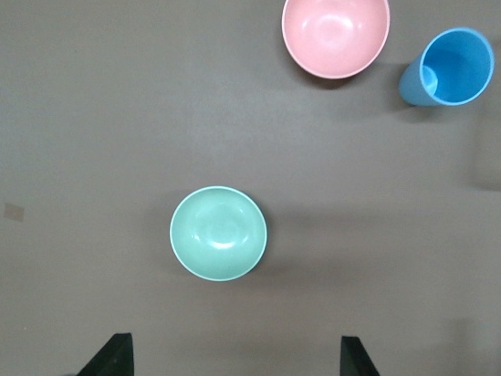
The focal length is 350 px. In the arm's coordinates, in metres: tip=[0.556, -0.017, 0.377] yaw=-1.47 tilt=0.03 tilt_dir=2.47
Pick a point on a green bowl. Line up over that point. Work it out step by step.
Green bowl: pixel (217, 227)
Spot straight below the gripper: (259, 221)
Error right in the picture ≈ -0.064 m
Error up in the picture ≈ -0.011 m
Picture right, in the arm's axes = (cos(yaw), sin(yaw)) = (cos(-1.47), sin(-1.47)) = (0.101, -0.995)
Picture up, in the arm's axes = (-sin(yaw), cos(yaw)) = (0.995, 0.101)
Move = error right × picture right + error up × picture up = -0.064 × (0.101, -0.995) + (-0.011) × (0.995, 0.101) = (-0.017, 0.063) m
Target = tip + move = (0.556, -0.017) + (-0.017, 0.063) = (0.539, 0.046) m
Distance to move = √((-0.017)² + 0.063²) = 0.065 m
Lined up to begin with (within 0.02 m)? 0.065 ≥ 0.02, so no
